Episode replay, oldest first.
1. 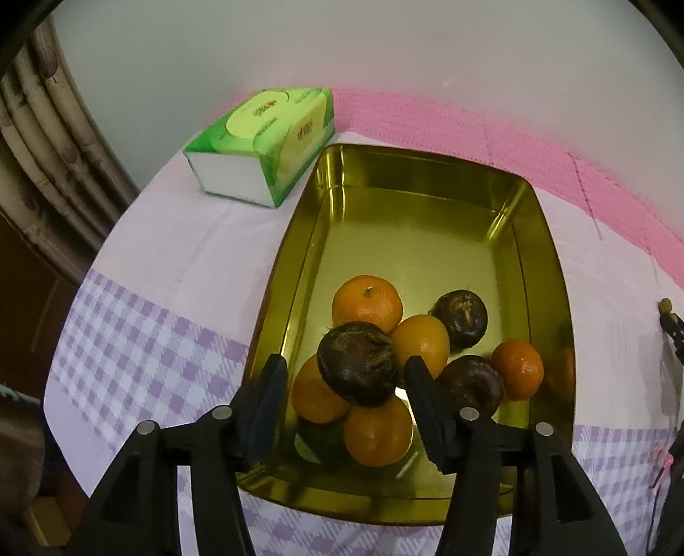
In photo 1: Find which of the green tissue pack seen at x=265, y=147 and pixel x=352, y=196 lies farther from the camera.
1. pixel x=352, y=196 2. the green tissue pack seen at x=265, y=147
1.

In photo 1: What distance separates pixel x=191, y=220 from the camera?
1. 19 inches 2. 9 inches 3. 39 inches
2.

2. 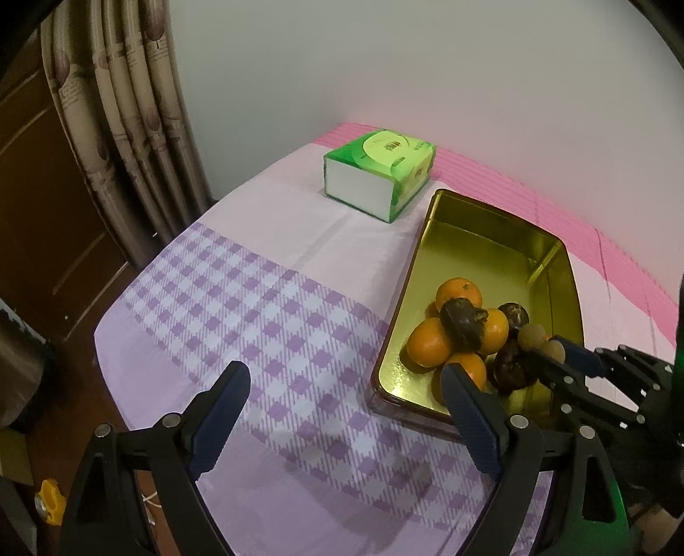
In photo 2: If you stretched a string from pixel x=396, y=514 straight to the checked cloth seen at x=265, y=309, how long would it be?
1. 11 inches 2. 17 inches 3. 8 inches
3.

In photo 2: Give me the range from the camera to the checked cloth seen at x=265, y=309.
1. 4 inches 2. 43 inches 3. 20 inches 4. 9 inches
4.

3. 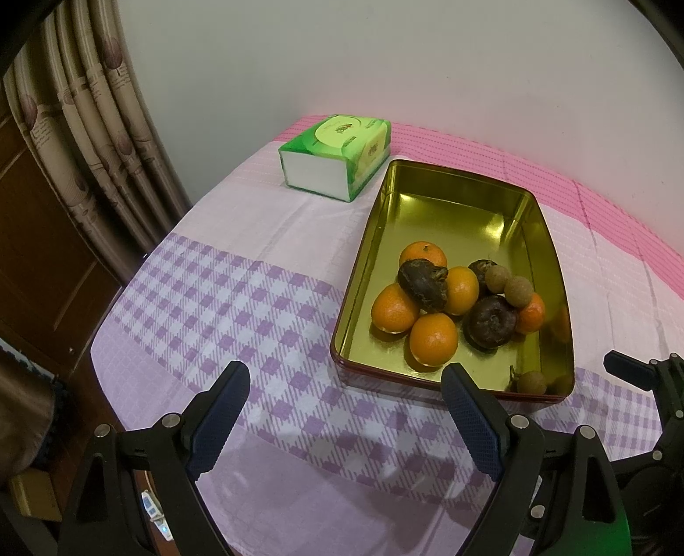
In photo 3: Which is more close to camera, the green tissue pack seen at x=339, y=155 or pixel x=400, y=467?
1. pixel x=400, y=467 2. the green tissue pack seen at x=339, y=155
1.

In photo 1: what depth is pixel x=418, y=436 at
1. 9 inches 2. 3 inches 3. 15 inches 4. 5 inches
4.

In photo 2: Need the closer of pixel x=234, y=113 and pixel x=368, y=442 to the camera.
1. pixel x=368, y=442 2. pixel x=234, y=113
1.

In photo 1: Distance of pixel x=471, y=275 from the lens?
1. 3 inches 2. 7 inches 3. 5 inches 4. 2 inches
2.

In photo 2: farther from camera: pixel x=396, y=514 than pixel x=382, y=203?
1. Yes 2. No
2.

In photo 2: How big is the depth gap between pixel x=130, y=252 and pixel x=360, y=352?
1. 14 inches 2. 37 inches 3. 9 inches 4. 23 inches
4.

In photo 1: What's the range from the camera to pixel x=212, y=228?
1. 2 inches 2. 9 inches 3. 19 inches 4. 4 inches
2.

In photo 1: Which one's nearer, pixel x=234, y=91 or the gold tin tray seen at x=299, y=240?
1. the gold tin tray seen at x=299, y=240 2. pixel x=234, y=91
1.

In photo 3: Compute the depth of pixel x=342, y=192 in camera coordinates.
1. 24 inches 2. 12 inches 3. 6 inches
2.

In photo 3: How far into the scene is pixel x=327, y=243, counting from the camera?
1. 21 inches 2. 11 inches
2.

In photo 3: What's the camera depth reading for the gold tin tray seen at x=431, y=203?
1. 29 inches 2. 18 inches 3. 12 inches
3.

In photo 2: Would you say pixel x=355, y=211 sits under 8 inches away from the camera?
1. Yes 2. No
2.

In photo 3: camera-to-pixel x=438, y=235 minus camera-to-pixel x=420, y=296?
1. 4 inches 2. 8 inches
1.

